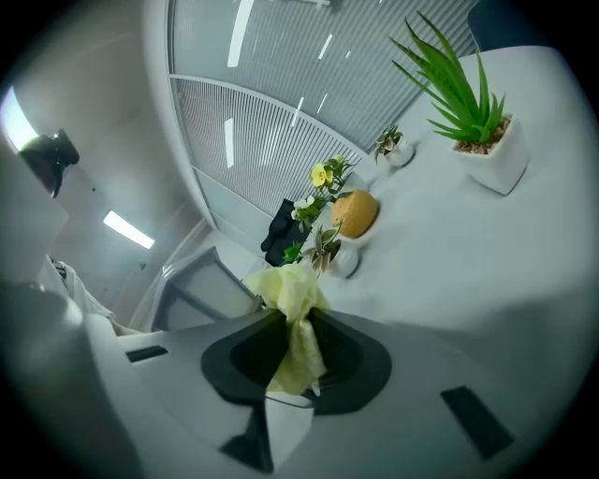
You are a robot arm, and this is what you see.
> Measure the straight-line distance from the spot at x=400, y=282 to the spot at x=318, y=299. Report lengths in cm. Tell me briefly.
I'd say 9.4 centimetres.
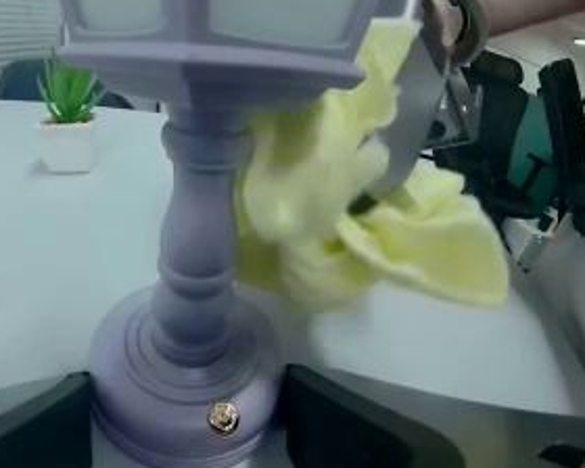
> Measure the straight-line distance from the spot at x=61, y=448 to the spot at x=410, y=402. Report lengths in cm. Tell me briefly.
I'd say 13.1 centimetres.
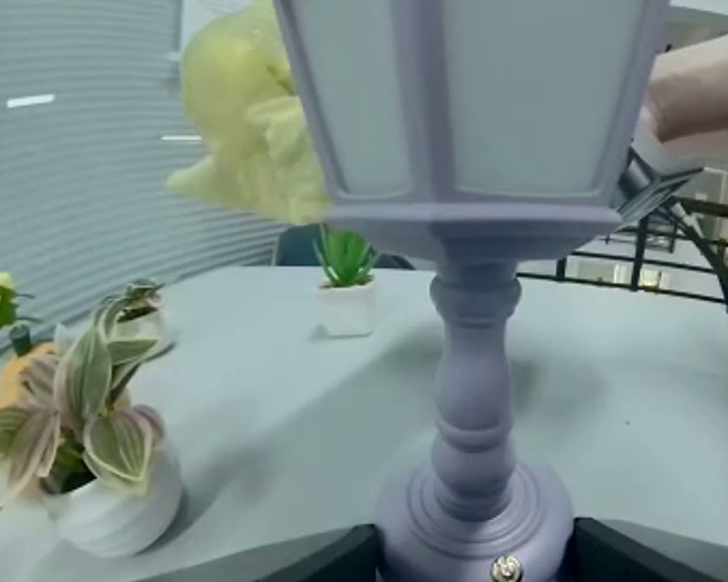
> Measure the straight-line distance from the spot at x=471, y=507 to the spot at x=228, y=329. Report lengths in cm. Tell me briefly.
I'd say 35.2 centimetres.
